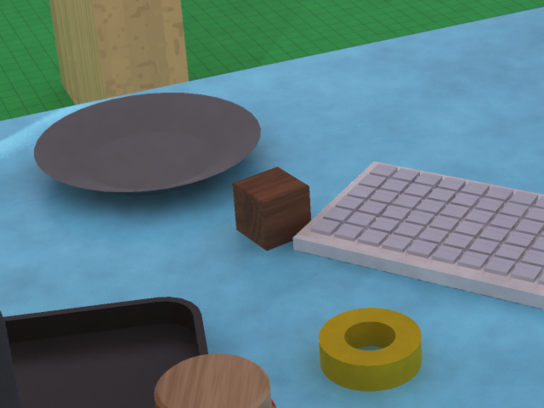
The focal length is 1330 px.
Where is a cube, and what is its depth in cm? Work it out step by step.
Position in the image: (271, 207)
Opposite edges: (235, 222), (309, 194)
Span in the image = √((309 − 235)² + (222 − 194)²) = 79 px
Physical span ≈ 6.1 cm
Distance = focal length × physical span / span in the image = 1330 × 6.1 / 79 = 102.7 cm
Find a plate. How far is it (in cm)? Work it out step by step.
Position in the image: (147, 143)
Opposite edges: (34, 157), (260, 131)
Span in the image = √((260 − 34)² + (157 − 131)²) = 227 px
Physical span ≈ 18.4 cm
Distance = focal length × physical span / span in the image = 1330 × 18.4 / 227 = 107.8 cm
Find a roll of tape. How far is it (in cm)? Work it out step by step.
Position in the image: (370, 363)
Opposite edges: (320, 349), (421, 349)
Span in the image = 421 − 320 = 101 px
Physical span ≈ 6.2 cm
Distance = focal length × physical span / span in the image = 1330 × 6.2 / 101 = 81.6 cm
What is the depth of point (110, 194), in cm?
105.8
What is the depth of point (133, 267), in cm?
95.6
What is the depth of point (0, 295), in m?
0.934
